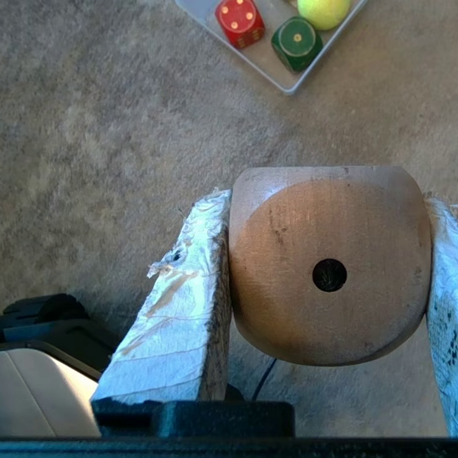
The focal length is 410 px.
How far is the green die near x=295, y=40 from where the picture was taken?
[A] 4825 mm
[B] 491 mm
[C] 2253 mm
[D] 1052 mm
B
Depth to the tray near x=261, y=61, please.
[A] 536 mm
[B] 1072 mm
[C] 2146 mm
A
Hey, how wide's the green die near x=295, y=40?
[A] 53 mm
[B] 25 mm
A
